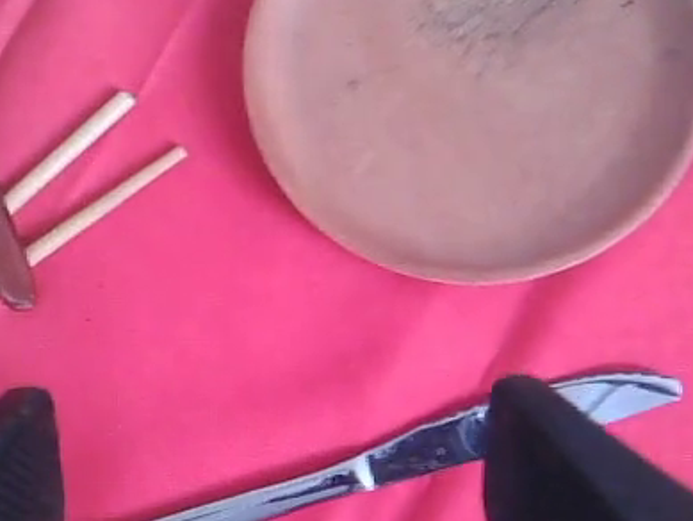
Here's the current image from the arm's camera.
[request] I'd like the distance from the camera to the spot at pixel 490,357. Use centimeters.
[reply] 29.4 centimeters
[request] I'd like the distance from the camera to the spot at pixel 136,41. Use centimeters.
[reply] 32.0 centimeters
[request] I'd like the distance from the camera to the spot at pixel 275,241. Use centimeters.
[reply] 30.5 centimeters
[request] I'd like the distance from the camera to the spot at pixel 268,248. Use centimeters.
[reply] 30.5 centimeters
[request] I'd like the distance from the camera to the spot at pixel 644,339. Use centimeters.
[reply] 29.0 centimeters
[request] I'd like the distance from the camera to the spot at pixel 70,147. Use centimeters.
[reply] 31.2 centimeters
